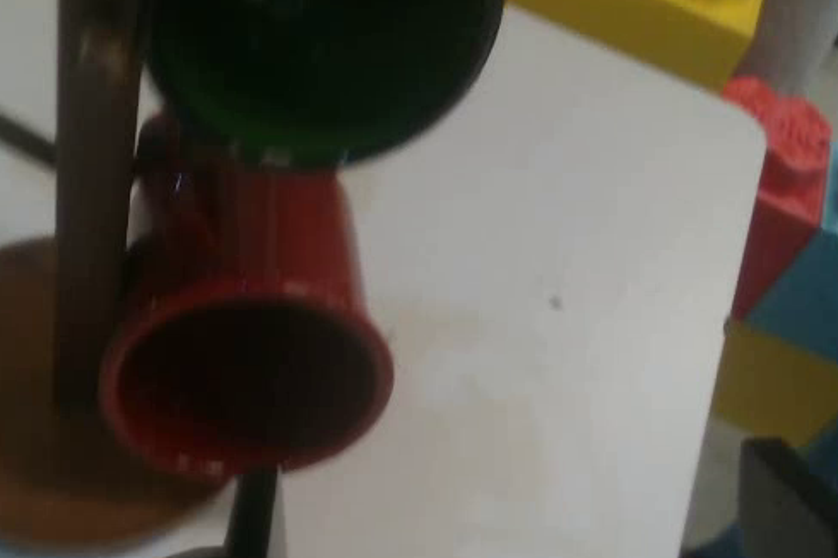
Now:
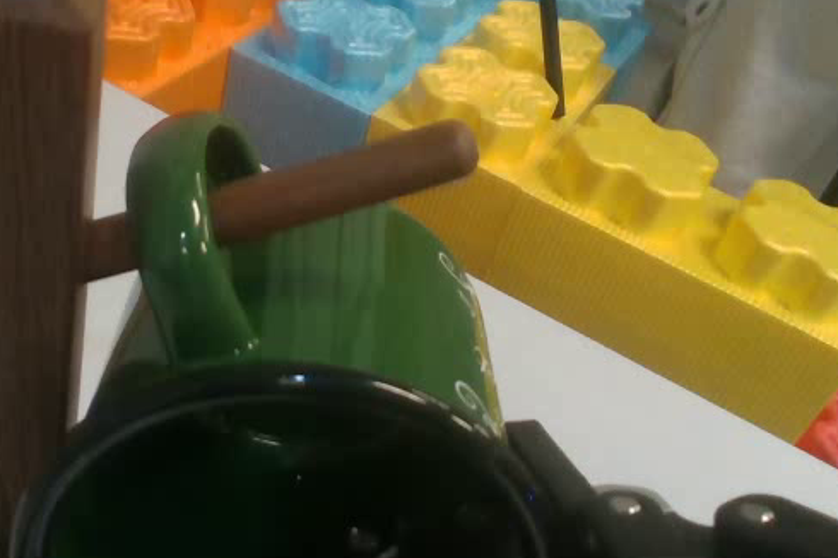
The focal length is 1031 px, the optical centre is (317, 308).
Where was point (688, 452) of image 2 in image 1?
[600, 95]
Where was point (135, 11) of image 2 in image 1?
out of view
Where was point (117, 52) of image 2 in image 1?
out of view
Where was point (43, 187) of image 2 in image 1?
out of view
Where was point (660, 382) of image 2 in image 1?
[576, 42]
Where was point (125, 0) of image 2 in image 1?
out of view
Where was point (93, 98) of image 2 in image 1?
out of view
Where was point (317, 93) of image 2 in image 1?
out of view
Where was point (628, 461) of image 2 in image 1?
[550, 104]
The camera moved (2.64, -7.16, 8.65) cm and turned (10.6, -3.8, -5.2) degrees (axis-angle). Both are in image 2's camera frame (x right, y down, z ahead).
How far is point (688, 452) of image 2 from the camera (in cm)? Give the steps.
Match in image 1: (600, 95)
Lens distortion: small
With the camera's turn undone = (600, 95) rotated by (-10.6, 3.8, 5.2) degrees = (679, 316)
Disparity in y = 316 - 452 = -136 px
Pixels from centre = 316 - 308 = 8 px
Depth = (focal length · move down - pixels from centre · move ahead) / disparity = (1031 · (-7.16) - 8 · 8.65) / (-136) = (-7381.96 - 69.2) / (-136) = -7451.16 / (-136) = 54.8 cm
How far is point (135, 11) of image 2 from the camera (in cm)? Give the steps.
Match in image 1: out of view, so can't triangulate
Estimated depth ≈ 87.8 cm
